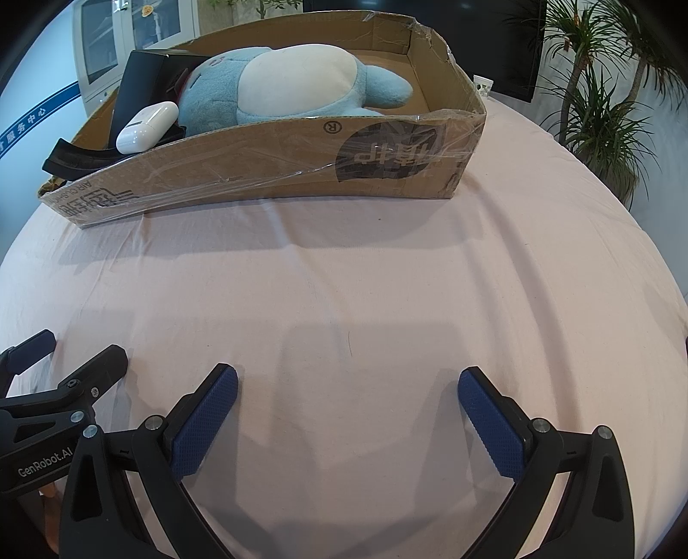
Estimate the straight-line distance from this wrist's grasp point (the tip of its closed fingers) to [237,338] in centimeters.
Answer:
6.0

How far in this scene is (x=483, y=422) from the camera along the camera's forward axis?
0.086 meters

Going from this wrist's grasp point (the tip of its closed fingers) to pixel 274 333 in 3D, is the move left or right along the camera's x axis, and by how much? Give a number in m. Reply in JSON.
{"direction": "left", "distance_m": 0.037}

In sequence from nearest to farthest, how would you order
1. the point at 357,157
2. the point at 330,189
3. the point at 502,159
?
the point at 357,157 → the point at 330,189 → the point at 502,159

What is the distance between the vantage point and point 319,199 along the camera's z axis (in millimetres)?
202

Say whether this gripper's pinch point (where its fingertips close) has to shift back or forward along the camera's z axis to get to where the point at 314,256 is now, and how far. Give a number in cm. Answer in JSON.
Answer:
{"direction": "forward", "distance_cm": 4.0}

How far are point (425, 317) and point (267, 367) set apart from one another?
88 mm

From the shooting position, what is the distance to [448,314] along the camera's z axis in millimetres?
144

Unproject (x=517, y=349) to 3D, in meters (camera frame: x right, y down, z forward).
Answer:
(0.100, 0.032, 0.128)

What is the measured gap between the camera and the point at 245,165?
0.158m

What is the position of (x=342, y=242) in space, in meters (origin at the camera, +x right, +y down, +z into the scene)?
(0.000, -0.034, 0.176)

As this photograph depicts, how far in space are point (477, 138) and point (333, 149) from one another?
9.9 centimetres

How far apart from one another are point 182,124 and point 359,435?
24.9cm

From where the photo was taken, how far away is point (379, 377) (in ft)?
0.408

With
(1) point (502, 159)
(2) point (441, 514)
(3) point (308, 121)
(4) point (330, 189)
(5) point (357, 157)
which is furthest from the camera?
(1) point (502, 159)

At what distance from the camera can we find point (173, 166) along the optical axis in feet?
0.480

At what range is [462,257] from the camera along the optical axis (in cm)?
16.8

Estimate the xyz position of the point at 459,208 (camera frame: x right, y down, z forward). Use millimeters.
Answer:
(97, -70, 200)

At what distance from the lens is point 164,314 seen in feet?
0.475

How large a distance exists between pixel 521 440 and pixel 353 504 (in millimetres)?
75

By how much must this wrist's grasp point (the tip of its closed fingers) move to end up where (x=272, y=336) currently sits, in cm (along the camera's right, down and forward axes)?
(-3.8, -1.4, 0.8)

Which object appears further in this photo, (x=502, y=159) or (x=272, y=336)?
(x=502, y=159)

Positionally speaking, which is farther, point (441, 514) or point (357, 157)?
point (357, 157)

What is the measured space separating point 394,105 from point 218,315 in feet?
0.714

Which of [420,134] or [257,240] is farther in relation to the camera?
[257,240]

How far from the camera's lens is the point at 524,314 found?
0.141 m

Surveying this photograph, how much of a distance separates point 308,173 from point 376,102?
0.313 feet
